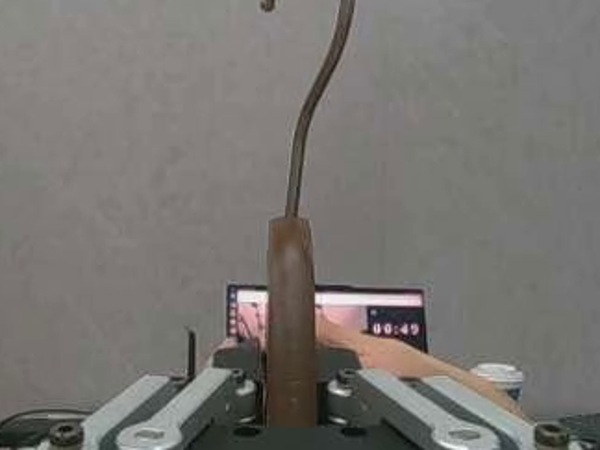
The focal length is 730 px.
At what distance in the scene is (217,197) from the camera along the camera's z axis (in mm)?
1400

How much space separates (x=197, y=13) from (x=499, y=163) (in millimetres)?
671

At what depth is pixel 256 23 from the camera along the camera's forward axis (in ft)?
4.58

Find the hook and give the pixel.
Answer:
(339, 41)

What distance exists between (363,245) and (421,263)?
119 mm

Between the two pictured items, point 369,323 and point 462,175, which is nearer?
point 369,323

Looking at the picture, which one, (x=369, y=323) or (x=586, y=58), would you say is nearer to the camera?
(x=369, y=323)

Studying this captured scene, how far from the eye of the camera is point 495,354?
4.785 ft

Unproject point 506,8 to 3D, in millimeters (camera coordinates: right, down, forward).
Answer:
(419, -443, 1491)

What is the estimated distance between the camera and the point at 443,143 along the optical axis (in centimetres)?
146.4

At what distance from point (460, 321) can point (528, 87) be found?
491 mm

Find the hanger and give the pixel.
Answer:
[289,310]

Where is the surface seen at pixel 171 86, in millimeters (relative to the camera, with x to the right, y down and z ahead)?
(-251, -272, 1395)

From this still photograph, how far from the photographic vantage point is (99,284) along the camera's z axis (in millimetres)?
1364

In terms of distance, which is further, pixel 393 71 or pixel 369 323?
pixel 393 71

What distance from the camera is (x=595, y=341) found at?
4.887ft

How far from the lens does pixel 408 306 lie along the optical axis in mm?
1276

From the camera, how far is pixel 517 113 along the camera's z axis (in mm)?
1486

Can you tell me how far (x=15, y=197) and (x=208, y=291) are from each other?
1.344 ft
